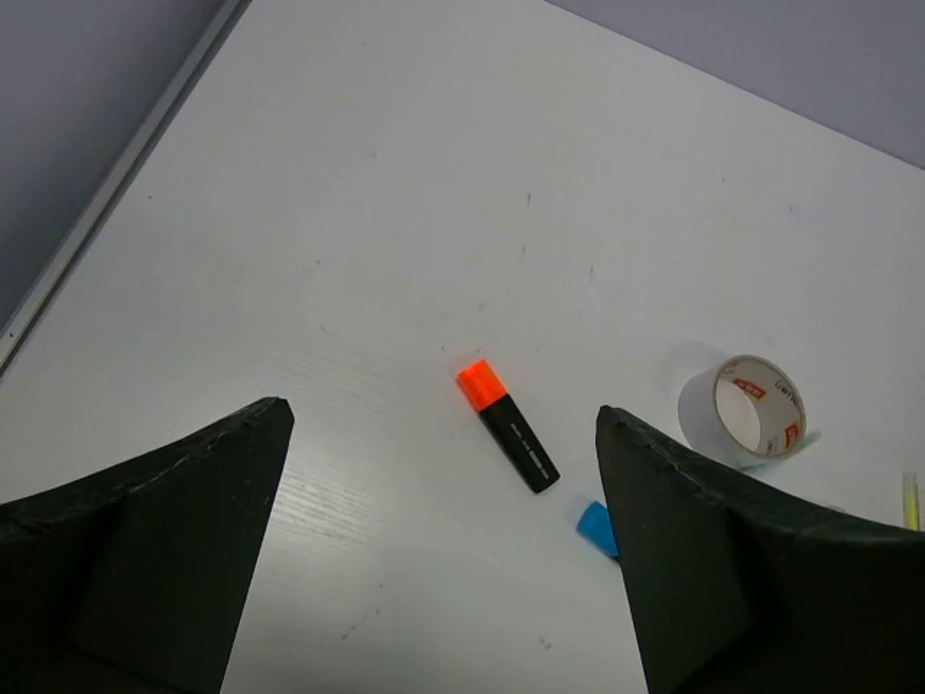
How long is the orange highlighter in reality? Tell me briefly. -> Around 10.3 cm long.
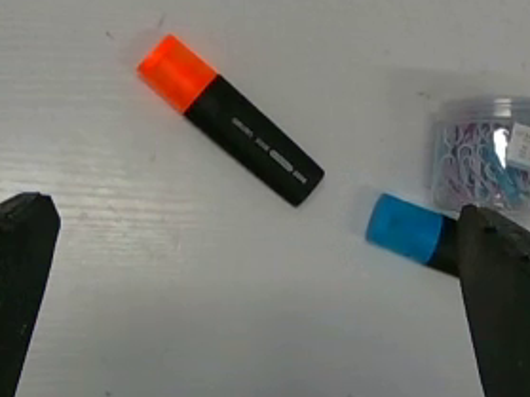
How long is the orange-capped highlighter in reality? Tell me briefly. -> Around 10.4 cm long.
